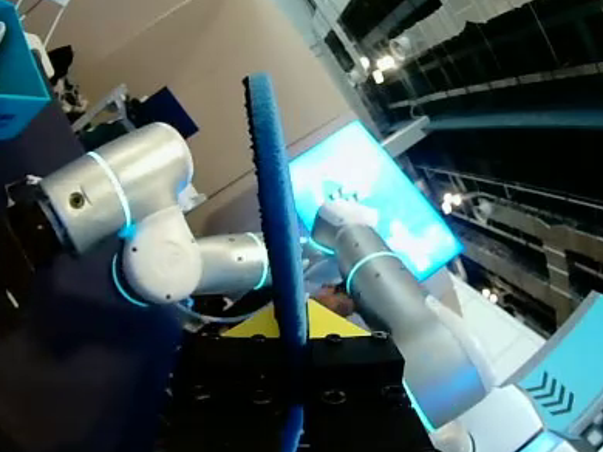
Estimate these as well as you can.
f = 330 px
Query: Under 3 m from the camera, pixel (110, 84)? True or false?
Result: True.
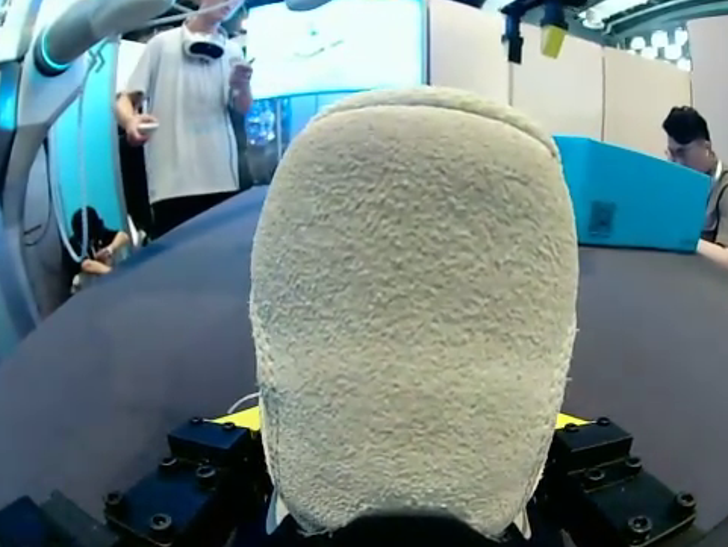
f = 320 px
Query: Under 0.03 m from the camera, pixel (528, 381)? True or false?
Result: False.
